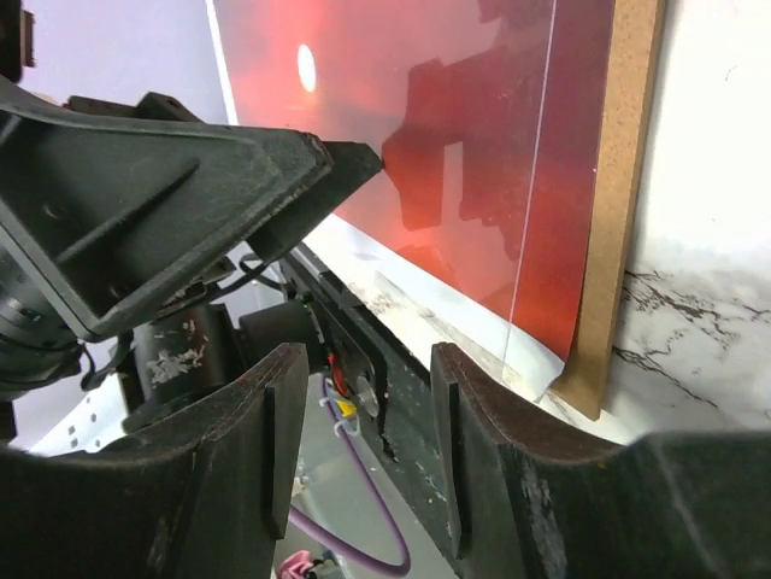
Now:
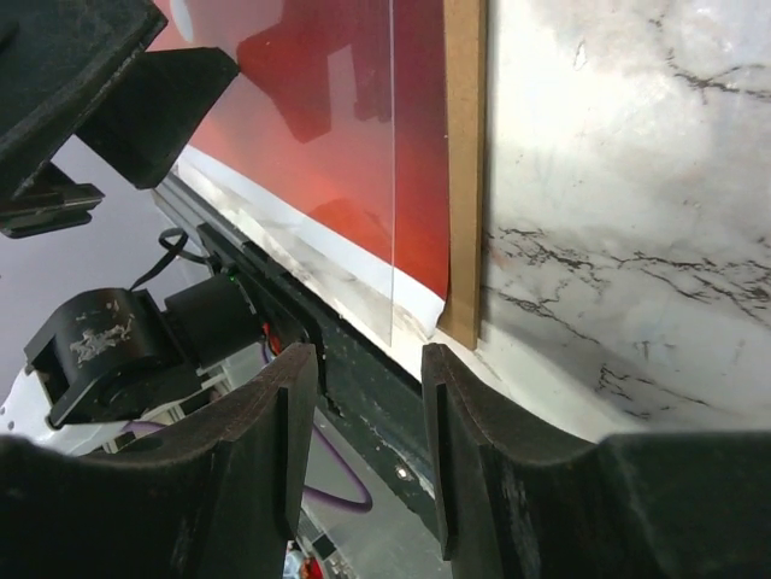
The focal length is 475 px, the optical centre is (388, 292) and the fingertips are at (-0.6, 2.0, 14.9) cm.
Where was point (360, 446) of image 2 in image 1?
[411, 496]
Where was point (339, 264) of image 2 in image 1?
[418, 300]
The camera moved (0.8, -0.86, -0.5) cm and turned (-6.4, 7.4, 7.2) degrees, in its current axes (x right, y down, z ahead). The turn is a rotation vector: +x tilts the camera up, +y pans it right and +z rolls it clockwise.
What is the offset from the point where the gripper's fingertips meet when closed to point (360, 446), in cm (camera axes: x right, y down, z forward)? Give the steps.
In image 1: (411, 496)
Lens distortion: small
With the camera's turn undone = (411, 496) rotated by (6.4, -7.4, -7.2) degrees = (371, 435)
Shift in x = 371 - 360 = 11 px
Pixels from centre = 371 - 388 = -17 px
Depth = (focal length * move right - pixels from centre * move ahead) / shift = (475 * 0.8 - (-17) * (-0.5)) / 11 = (380 - 8.5) / 11 = 371.5 / 11 = 33.8 cm
Right of the camera = (x - centre x) * depth / focal length = (360 - 388) * 33.8 / 475 = -2.0 cm
Down from the camera = (y - centre y) * depth / focal length = (446 - 292) * 33.8 / 475 = 11.0 cm
From the fingertips = (right, down, depth) - fingertips = (-2.0, 11.0, 33.8) - (-0.6, 2.0, 14.9) = (-1.4, 9.0, 18.9) cm
Between the fingers? no
